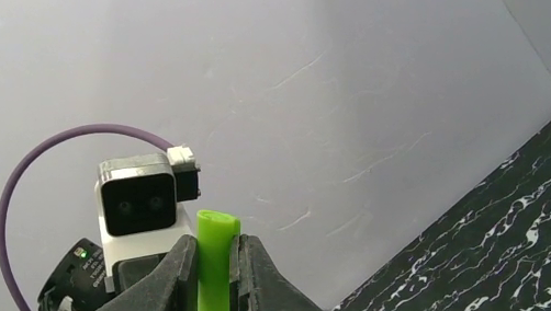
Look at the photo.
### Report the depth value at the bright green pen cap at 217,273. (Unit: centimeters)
about 13.8 centimeters

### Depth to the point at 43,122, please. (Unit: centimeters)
about 68.4 centimeters

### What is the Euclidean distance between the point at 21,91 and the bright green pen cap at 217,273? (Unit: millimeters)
about 654 millimeters

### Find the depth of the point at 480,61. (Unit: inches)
about 31.3 inches

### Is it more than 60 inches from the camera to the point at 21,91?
no

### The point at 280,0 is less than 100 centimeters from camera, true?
yes

